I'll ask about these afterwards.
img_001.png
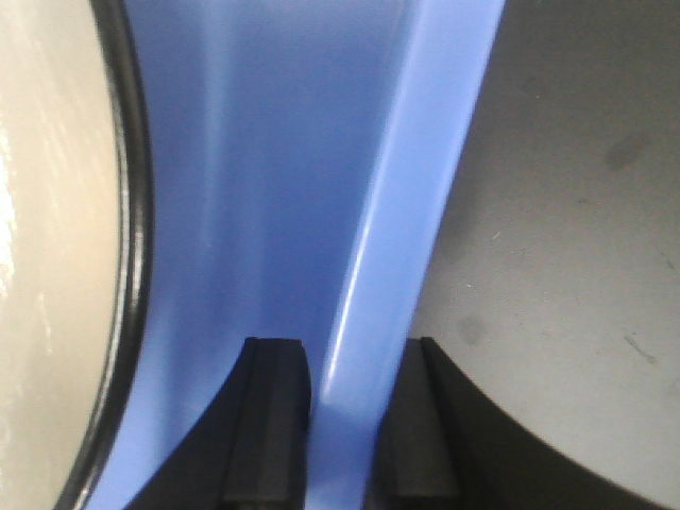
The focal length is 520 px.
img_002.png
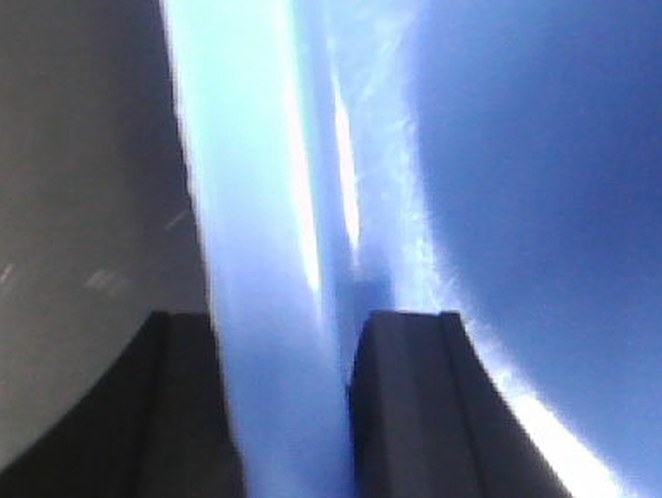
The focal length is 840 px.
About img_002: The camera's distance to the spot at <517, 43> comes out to 135 millimetres.
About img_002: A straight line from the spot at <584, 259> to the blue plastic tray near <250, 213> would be 71 millimetres long.
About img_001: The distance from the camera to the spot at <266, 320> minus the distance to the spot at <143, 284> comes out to 36 millimetres.
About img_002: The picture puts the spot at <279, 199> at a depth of 97 millimetres.
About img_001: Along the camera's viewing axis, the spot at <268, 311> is 148 millimetres out.
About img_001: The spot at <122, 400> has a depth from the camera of 102 millimetres.
